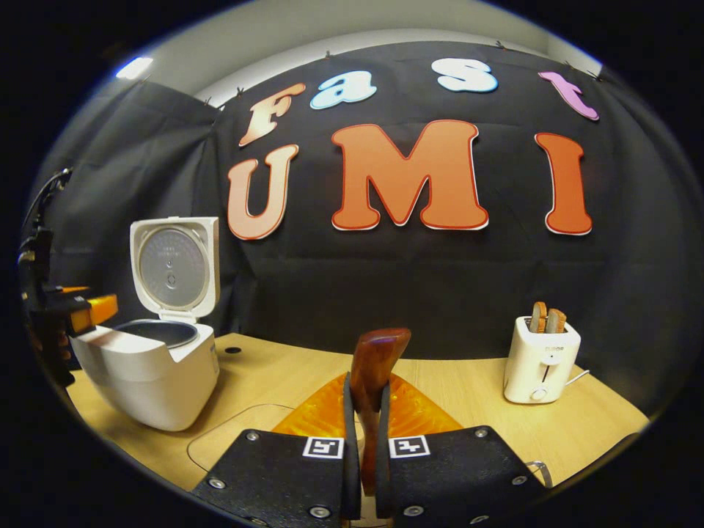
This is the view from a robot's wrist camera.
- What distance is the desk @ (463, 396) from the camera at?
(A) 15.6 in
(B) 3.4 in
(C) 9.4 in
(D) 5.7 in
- A
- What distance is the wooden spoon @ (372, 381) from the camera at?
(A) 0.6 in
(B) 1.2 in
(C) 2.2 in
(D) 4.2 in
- D
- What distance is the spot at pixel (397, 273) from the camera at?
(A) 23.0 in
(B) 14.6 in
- A
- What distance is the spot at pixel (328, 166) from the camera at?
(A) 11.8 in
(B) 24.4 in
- B
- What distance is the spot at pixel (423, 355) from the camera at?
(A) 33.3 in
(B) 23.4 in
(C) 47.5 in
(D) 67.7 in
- B
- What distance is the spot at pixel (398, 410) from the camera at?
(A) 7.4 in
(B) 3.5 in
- B
